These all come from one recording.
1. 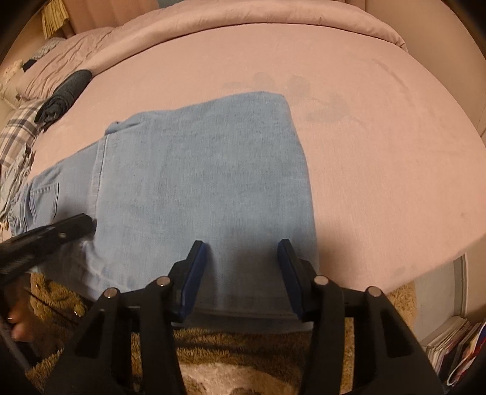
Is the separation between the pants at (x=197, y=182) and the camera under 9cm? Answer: no
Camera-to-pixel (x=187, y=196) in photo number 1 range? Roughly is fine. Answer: About 15cm.
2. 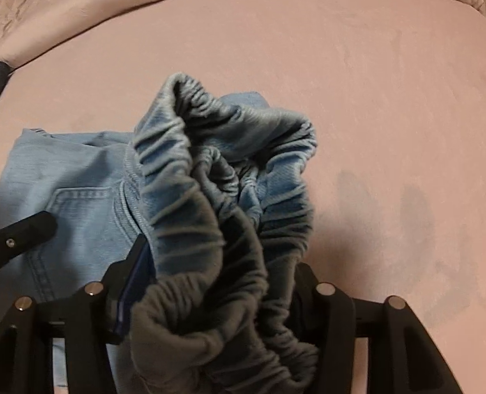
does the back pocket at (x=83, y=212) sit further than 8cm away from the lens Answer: yes
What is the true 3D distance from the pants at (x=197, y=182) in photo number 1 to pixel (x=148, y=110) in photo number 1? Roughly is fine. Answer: Somewhere around 17cm.
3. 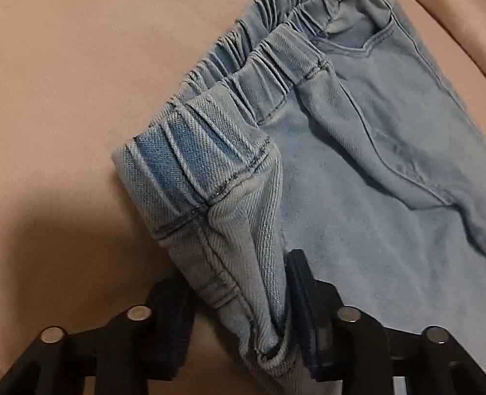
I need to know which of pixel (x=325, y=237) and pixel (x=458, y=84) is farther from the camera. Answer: Pixel (x=458, y=84) sits farther back.
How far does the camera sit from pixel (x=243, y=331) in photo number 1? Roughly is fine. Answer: Looks like 11cm.
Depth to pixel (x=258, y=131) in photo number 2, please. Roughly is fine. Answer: That's 10cm.
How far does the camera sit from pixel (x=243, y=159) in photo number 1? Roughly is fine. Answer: Maybe 16cm.
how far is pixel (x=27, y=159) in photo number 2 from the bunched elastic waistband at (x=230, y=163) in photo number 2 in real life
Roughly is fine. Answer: About 16cm apart.
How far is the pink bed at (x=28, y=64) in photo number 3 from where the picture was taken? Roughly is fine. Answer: It's about 11cm away.
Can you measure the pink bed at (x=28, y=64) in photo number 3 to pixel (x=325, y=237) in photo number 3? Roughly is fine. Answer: Approximately 17cm.
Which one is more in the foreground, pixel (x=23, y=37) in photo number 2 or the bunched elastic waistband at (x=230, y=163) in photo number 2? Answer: It looks like the bunched elastic waistband at (x=230, y=163) in photo number 2 is nearer.
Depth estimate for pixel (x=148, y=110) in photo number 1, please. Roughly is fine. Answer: The camera is 22cm from pixel (x=148, y=110) in photo number 1.
